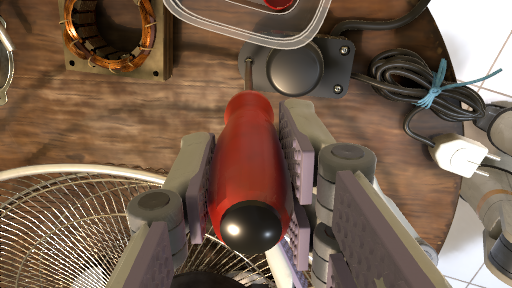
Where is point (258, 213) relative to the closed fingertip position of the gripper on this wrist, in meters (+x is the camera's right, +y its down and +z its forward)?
(0.004, 0.009, -0.036)

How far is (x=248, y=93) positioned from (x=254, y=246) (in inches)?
3.68

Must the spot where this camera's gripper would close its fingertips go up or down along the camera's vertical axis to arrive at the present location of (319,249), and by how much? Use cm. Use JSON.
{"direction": "down", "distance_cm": 2.0}

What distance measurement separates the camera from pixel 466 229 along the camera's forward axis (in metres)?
1.065

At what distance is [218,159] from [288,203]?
31 mm

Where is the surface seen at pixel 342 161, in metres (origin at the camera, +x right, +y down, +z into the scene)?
(0.022, 0.004, 0.086)

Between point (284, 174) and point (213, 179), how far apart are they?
0.023 metres

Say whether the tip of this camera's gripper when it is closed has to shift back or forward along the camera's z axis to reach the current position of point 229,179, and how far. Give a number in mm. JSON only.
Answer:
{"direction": "back", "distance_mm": 29}

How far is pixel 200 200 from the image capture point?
0.101 metres

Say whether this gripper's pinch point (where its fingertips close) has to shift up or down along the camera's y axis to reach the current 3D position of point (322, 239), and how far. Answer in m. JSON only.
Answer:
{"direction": "down", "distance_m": 0.017}

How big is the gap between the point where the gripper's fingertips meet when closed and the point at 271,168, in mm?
26

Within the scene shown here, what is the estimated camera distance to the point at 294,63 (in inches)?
11.08

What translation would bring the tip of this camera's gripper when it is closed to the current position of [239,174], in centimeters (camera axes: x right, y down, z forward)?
(-0.2, -0.1, -2.9)

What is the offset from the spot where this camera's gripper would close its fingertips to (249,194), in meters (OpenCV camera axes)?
(0.001, 0.004, -0.034)

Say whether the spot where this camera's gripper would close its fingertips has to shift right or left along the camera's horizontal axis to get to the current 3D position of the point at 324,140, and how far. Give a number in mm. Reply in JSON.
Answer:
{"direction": "right", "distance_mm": 23}

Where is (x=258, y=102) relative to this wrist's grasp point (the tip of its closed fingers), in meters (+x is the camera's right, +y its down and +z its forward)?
(0.004, -0.031, 0.038)

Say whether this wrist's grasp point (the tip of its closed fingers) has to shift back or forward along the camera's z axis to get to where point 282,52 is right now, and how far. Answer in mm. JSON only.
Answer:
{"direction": "forward", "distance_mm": 149}

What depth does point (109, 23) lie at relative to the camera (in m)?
0.335

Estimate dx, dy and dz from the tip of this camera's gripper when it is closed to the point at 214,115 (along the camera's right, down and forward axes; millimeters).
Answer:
(-41, -40, 231)

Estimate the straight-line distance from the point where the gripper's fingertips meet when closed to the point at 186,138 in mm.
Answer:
28
